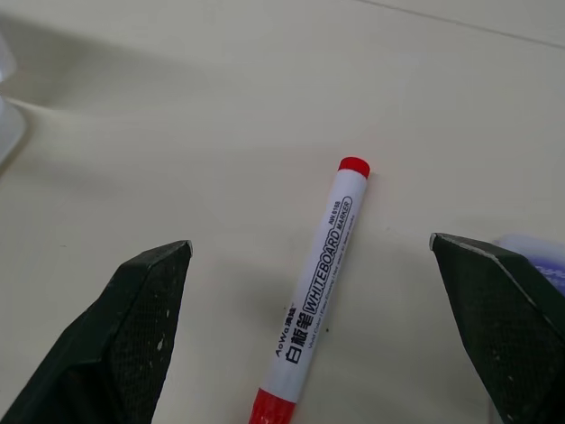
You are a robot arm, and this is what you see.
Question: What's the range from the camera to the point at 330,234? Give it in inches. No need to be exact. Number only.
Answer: 6

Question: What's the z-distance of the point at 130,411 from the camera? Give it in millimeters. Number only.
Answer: 63

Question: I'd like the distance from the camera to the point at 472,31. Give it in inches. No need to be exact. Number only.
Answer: 8

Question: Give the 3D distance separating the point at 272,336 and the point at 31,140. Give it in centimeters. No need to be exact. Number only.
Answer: 15

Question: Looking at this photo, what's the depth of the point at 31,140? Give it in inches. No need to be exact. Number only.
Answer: 7

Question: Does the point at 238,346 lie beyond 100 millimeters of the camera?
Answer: yes

